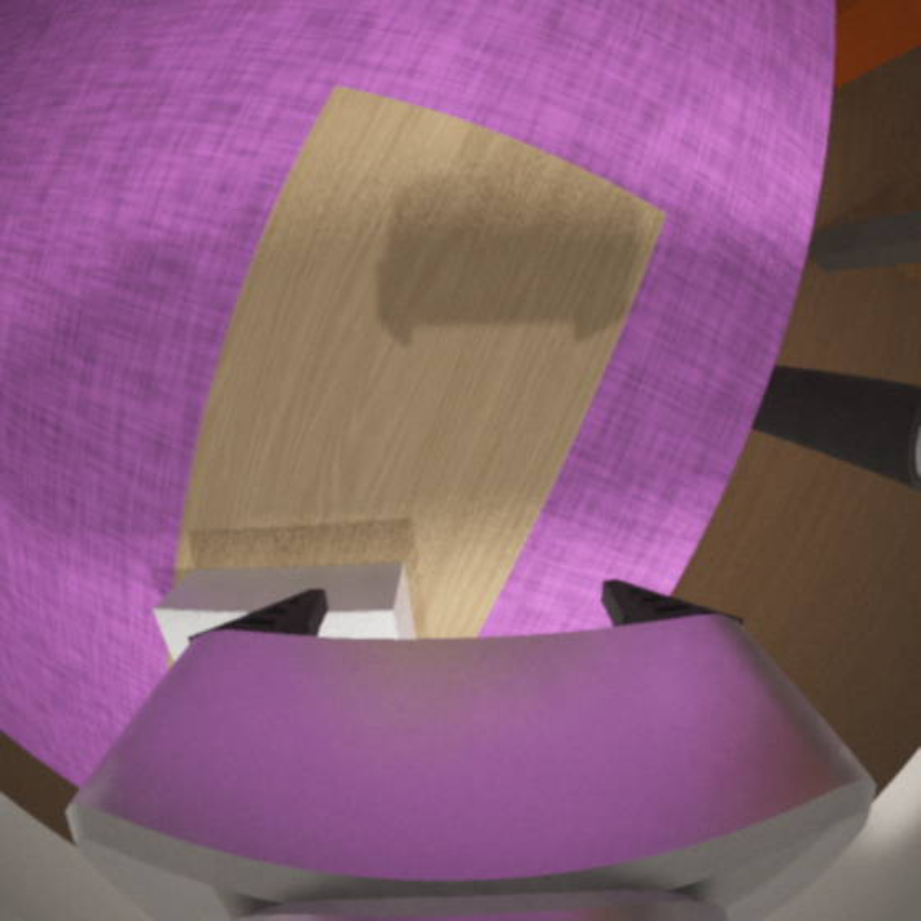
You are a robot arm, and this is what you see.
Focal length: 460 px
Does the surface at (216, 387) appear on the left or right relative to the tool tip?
Left.
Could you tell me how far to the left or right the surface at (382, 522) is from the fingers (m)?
Left 0.046 metres.
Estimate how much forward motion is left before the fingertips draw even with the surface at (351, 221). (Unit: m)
0.133 metres.
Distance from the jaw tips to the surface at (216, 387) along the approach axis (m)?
0.132 metres.
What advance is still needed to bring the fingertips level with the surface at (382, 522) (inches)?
5.2 inches.
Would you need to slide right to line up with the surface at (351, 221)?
No.
